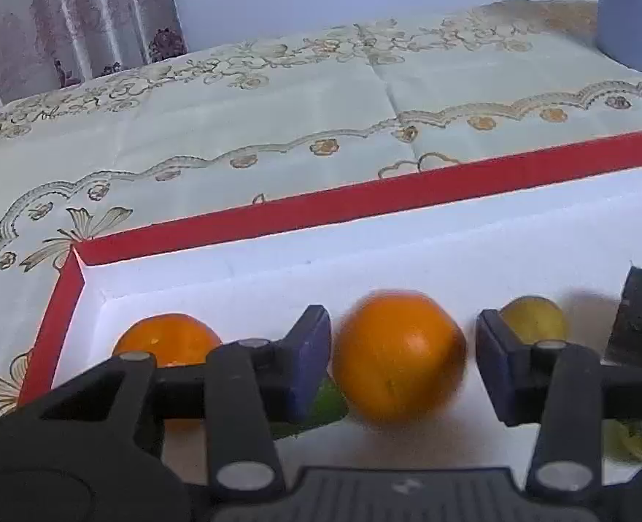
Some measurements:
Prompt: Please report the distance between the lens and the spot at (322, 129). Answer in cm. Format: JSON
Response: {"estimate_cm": 36.4}

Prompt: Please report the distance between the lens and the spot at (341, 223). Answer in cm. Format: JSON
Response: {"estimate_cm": 24.6}

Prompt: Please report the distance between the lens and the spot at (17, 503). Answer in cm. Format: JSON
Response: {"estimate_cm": 5.7}

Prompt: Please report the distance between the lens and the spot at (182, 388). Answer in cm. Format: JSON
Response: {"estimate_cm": 9.9}

